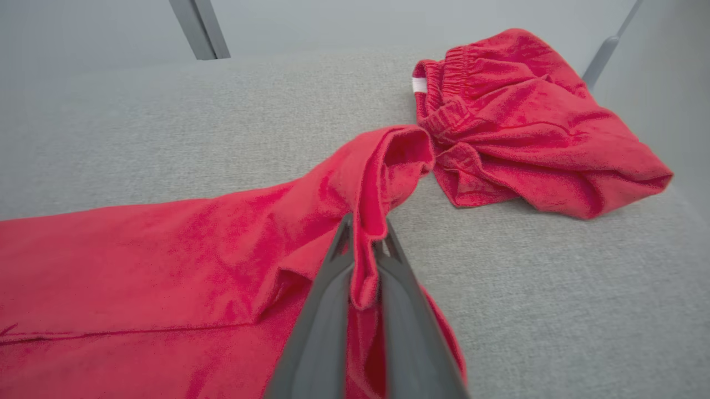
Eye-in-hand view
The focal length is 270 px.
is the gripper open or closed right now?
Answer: mostly closed, pinching something
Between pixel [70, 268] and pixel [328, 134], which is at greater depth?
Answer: pixel [328, 134]
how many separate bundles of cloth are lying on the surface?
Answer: two
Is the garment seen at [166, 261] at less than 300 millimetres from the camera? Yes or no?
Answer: yes
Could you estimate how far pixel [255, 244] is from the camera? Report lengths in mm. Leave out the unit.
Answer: 157
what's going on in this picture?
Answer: a dark gripper is pinching a fold of red fabric on a grey cloth-like surface, with another crumpled red garment with a gathered waistband lying nearby.
